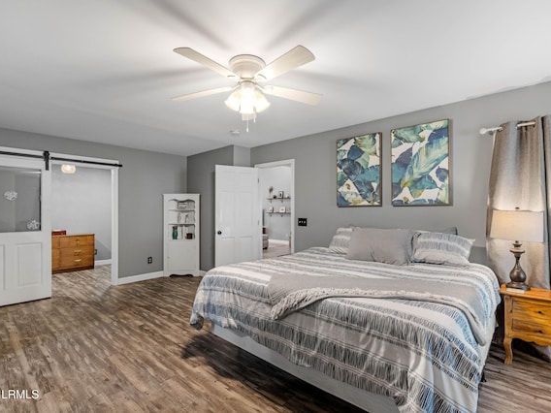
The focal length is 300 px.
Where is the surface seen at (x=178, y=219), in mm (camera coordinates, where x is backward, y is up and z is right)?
(-5843, -257, -1898)

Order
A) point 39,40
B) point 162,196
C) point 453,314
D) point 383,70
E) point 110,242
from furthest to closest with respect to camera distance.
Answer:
point 110,242 → point 162,196 → point 383,70 → point 39,40 → point 453,314

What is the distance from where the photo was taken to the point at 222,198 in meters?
4.94

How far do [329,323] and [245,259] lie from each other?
3.42 m

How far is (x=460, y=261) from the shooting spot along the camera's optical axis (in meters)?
2.76

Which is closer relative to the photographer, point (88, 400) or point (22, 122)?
point (88, 400)

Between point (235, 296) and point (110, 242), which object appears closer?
point (235, 296)

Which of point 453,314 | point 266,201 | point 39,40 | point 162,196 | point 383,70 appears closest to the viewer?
point 453,314

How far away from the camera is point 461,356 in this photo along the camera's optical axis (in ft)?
4.73

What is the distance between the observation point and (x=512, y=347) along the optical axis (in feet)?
9.15

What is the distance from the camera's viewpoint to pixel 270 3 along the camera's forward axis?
5.45 ft

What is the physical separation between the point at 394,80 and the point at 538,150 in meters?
1.42

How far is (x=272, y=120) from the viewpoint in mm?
3855

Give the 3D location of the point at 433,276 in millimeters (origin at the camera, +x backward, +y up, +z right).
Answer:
(-2379, -560, 1255)

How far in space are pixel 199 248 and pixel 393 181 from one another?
3740mm

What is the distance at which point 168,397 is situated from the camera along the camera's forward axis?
6.66 feet

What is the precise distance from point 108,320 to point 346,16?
3797mm

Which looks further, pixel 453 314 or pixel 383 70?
pixel 383 70

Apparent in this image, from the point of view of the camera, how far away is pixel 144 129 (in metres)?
4.23

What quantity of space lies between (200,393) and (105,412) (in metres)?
0.59

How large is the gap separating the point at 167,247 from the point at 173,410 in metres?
4.05

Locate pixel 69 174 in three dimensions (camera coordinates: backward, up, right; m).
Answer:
(-6.72, 0.71, -4.67)

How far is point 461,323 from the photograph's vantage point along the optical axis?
5.23 ft
